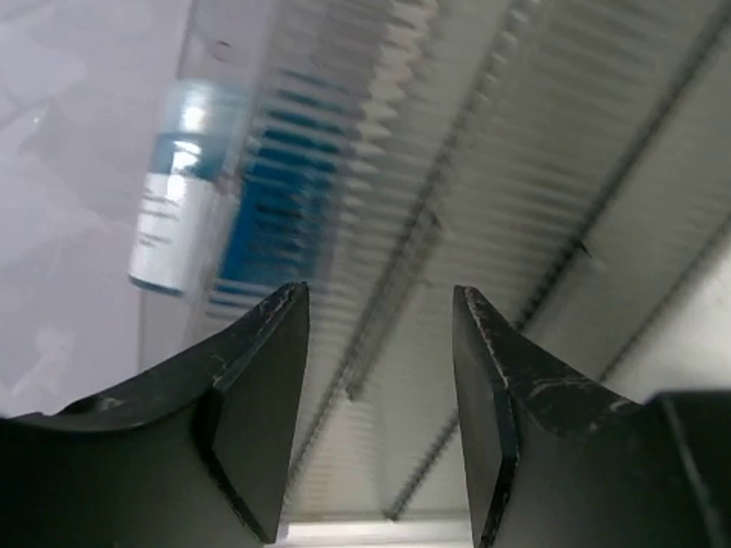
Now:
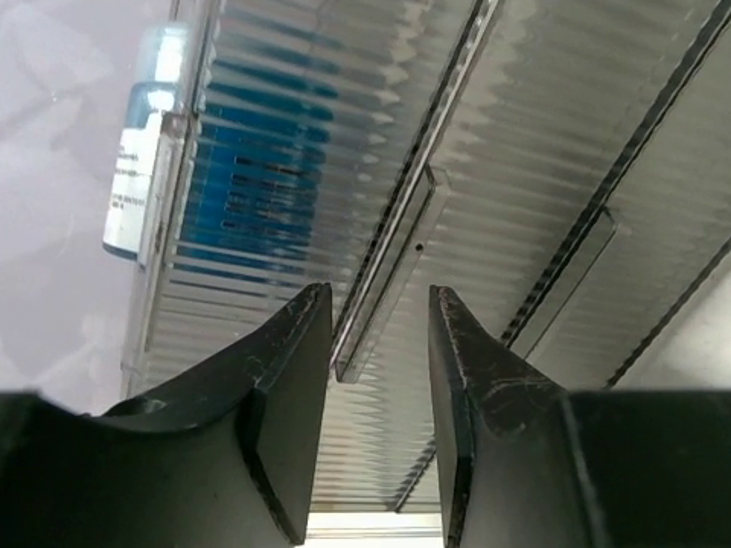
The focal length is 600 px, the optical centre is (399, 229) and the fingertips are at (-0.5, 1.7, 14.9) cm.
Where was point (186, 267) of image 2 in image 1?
[217, 300]
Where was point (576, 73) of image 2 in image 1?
[558, 136]
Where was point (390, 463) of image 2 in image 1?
[386, 474]
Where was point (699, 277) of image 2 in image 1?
[662, 303]
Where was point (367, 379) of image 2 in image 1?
[367, 397]
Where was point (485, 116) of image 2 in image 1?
[481, 172]
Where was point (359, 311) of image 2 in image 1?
[367, 337]
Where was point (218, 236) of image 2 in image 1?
[238, 272]
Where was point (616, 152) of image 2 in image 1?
[589, 200]
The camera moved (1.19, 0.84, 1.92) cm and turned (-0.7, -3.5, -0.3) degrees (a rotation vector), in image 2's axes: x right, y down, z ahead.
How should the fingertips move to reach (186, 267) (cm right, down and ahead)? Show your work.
In image 1: (217, 300)
Lens distortion: small
Without the rotation = (217, 300) rotated by (0.7, 3.5, 0.3) degrees = (256, 291)
Parallax in x = 256 − 186 = 70 px
Pixels from centre = 256 − 399 = -143 px
Depth = (focal length × move right − pixels from centre × move ahead) ÷ parallax = (600 × 1.19 − (-143) × 1.92) ÷ 70 = (714 − (-274.56)) ÷ 70 = 988.56 ÷ 70 = 14.1 cm
Right of the camera = (x − centre x) × depth ÷ focal length = (186 − 399) × 14.1 ÷ 600 = -5.0 cm
Down from the camera = (y − centre y) × depth ÷ focal length = (267 − 229) × 14.1 ÷ 600 = 0.9 cm
Offset = (right, down, depth) − fingertips = (-5.0, 0.9, 14.1) − (-0.5, 1.7, 14.9) = (-4.5, -0.8, -0.8) cm
Between the fingers? maybe
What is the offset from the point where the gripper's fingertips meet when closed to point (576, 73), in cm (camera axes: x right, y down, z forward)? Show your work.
In image 1: (558, 136)
Lens distortion: small
Without the rotation = (558, 136) rotated by (0.7, 3.5, 0.3) degrees = (599, 128)
Parallax in y = 128 − 73 = 55 px
Pixels from centre = 128 − 229 = -101 px
Depth = (focal length × move down − pixels from centre × move ahead) ÷ parallax = (600 × 0.84 − (-101) × 1.92) ÷ 55 = (504 − (-193.92)) ÷ 55 = 697.92 ÷ 55 = 12.7 cm
Right of the camera = (x − centre x) × depth ÷ focal length = (576 − 399) × 12.7 ÷ 600 = 3.7 cm
Down from the camera = (y − centre y) × depth ÷ focal length = (73 − 229) × 12.7 ÷ 600 = -3.3 cm
Offset = (right, down, depth) − fingertips = (3.7, -3.3, 12.7) − (-0.5, 1.7, 14.9) = (4.2, -5.0, -2.2) cm
Between the fingers? no
